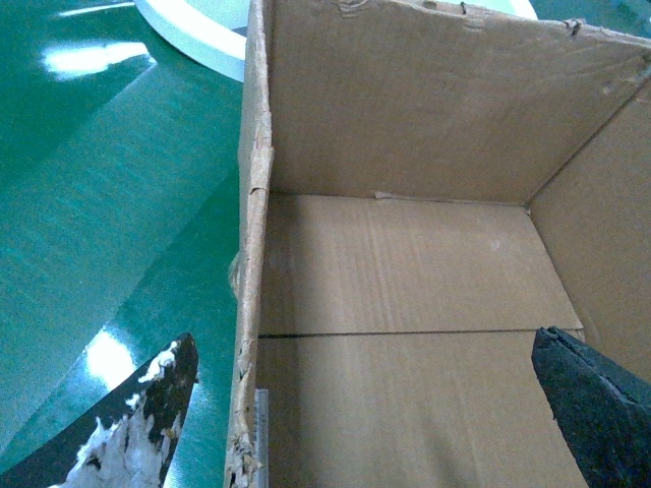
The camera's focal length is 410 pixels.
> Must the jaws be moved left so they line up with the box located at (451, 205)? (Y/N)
N
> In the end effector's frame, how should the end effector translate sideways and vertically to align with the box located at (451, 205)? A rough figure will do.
right 0.11 metres, then down 0.11 metres
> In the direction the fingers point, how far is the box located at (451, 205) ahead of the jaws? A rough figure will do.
0.32 metres
